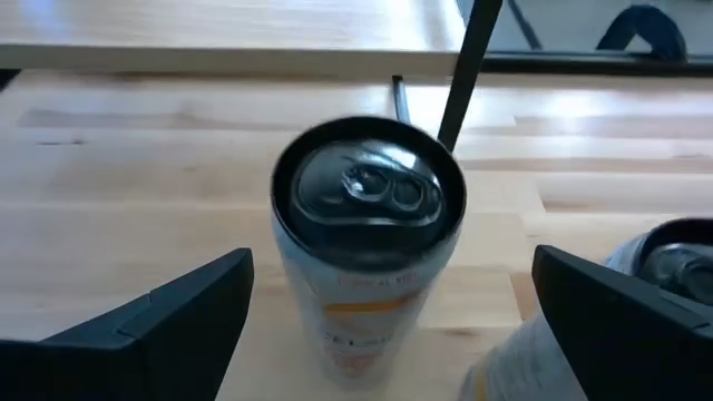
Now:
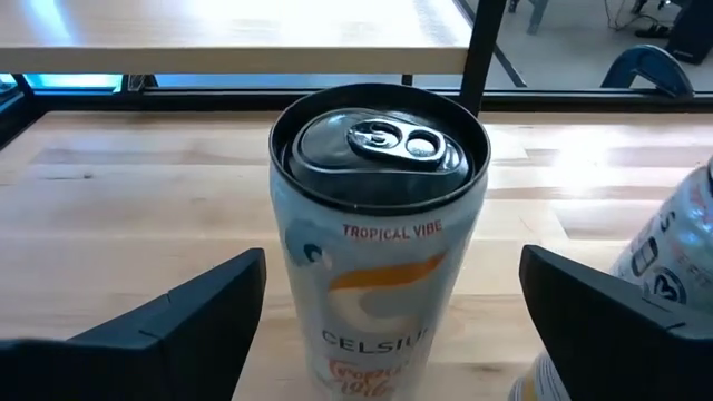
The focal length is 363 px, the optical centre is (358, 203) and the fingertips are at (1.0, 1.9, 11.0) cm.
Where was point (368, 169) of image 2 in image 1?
[358, 219]
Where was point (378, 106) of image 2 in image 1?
[369, 139]
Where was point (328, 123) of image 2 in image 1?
[324, 162]
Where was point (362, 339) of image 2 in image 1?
[352, 338]
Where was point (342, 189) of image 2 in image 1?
[334, 239]
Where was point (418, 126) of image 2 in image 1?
[405, 170]
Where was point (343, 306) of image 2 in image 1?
[336, 320]
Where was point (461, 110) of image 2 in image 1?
[445, 152]
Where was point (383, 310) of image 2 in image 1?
[367, 324]
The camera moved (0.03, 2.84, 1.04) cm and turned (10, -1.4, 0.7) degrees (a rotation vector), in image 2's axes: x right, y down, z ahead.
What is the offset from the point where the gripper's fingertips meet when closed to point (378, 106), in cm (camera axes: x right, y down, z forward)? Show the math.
In image 1: (369, 139)
Lens distortion: small
With the camera's turn undone = (369, 139) rotated by (-10, 1.4, -0.7) degrees = (377, 203)
Disparity in y = 203 − 106 = 97 px
Pixels from centre = 203 − 203 = 0 px
Depth = (focal length × move down − pixels from centre × move ahead) / disparity = (363 × 2.84 − 0 × 1.04) / 97 = (1030.92 − 0) / 97 = 1030.92 / 97 = 10.6 cm
Right of the camera = (x − centre x) × depth / focal length = (378 − 358) × 10.6 / 363 = 0.6 cm
Down from the camera = (y − centre y) × depth / focal length = (106 − 203) × 10.6 / 363 = -2.8 cm
Offset = (right, down, depth) − fingertips = (0.6, -2.8, 10.6) − (1.0, 1.9, 11.0) = (-0.4, -4.7, -0.4) cm
Between the fingers? no
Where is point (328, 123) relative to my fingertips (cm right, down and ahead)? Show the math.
In image 1: (324, 162)
Lens distortion: small
With the camera's turn undone = (324, 162) rotated by (-10, 1.4, -0.7) degrees = (333, 226)
Disparity in y = 226 − 123 = 103 px
Pixels from centre = 226 − 203 = 23 px
Depth = (focal length × move down − pixels from centre × move ahead) / disparity = (363 × 2.84 − 23 × 1.04) / 103 = (1030.92 − 23.92) / 103 = 1007 / 103 = 9.8 cm
Right of the camera = (x − centre x) × depth / focal length = (328 − 358) × 9.8 / 363 = -0.8 cm
Down from the camera = (y − centre y) × depth / focal length = (123 − 203) × 9.8 / 363 = -2.2 cm
Offset = (right, down, depth) − fingertips = (-0.8, -2.2, 9.8) − (1.0, 1.9, 11.0) = (-1.8, -4.1, -1.2) cm
Between the fingers? no
